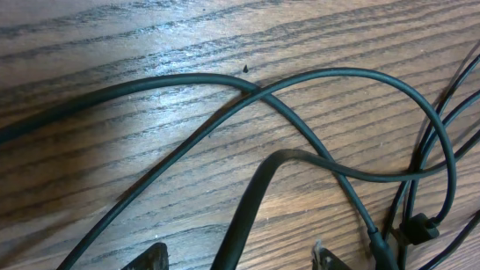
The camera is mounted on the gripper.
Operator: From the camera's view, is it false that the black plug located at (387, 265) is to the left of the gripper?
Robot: yes
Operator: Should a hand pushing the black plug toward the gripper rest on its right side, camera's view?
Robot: yes
